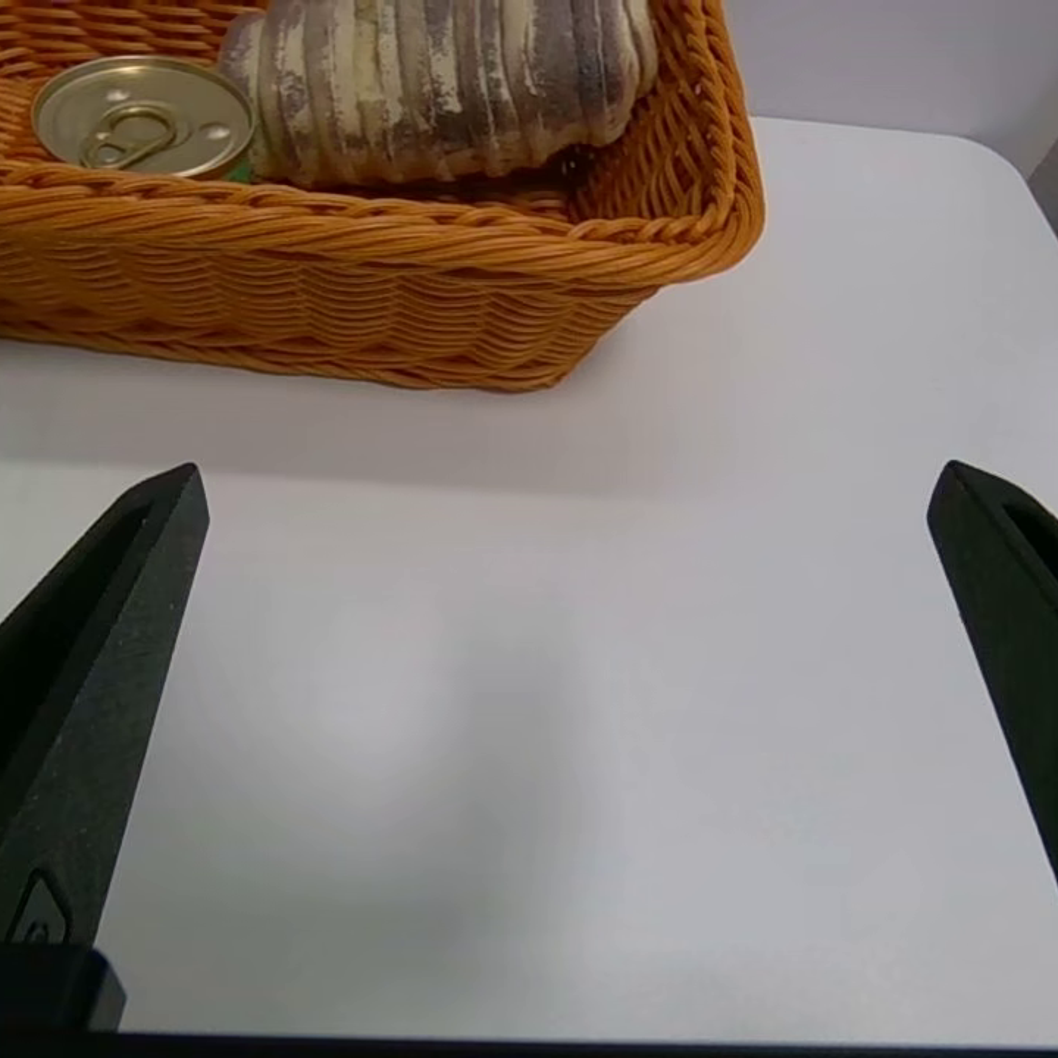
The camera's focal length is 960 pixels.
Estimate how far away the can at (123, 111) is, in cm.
29.4
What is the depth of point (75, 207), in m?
0.22
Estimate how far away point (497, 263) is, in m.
0.23
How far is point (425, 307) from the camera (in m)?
0.27
